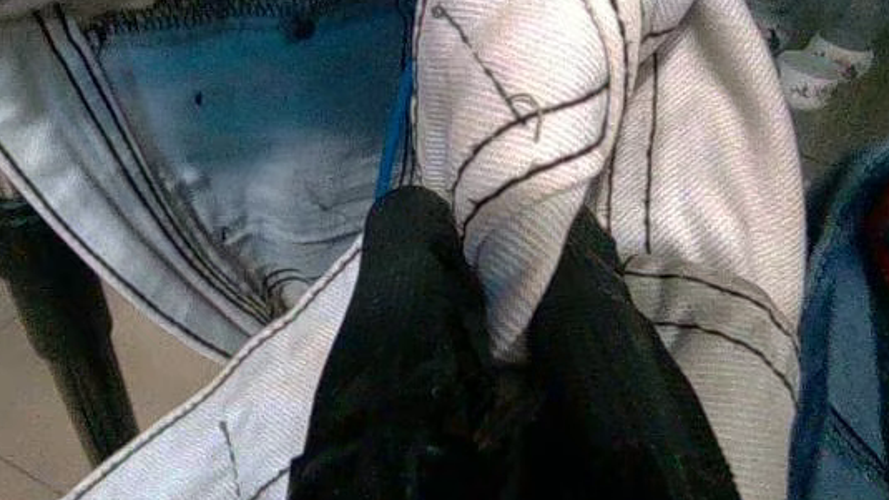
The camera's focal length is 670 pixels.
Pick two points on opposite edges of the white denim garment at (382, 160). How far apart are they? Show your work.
True size: about 15.4 cm
Edges: (0, 164), (794, 157)
Apparent size = sqrt((794 - 0)^2 + (164 - 157)^2) = 794 px
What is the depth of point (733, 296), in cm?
9.4
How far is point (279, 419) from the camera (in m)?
0.099
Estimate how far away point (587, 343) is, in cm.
6.1
